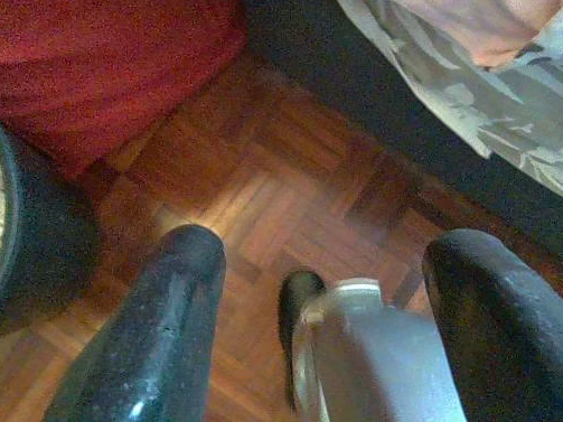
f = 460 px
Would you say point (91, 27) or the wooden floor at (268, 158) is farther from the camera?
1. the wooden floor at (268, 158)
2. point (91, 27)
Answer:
1
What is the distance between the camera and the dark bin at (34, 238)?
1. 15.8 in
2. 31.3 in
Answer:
1
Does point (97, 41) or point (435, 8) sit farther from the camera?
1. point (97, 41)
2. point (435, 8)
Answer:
1
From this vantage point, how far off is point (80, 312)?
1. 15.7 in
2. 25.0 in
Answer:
2
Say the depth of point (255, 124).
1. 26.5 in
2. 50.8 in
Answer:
1
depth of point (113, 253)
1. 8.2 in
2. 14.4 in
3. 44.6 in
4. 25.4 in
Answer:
4
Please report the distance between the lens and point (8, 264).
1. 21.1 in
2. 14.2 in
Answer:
2
